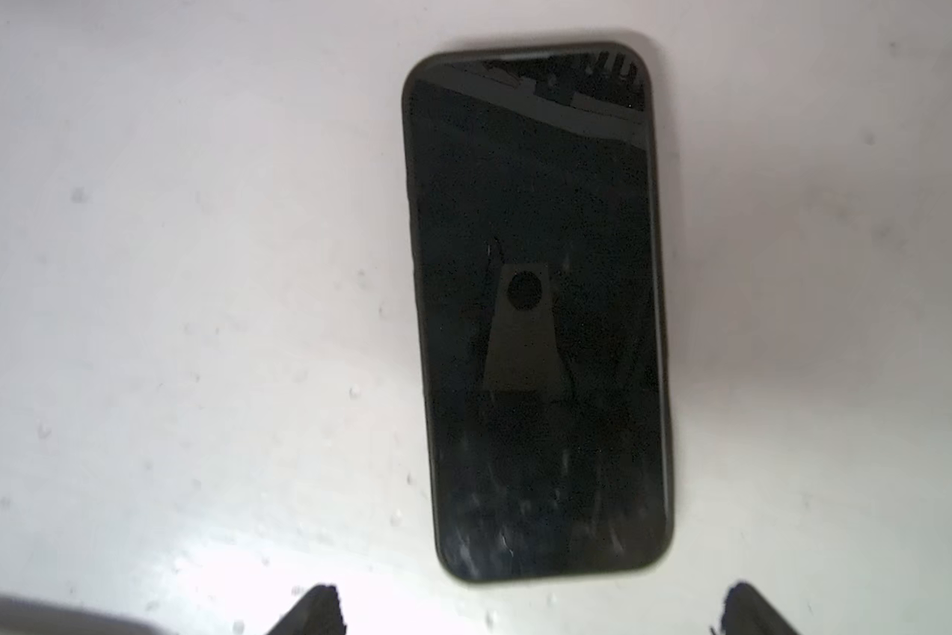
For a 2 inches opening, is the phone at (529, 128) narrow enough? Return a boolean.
False
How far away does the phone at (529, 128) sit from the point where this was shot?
5.8 inches
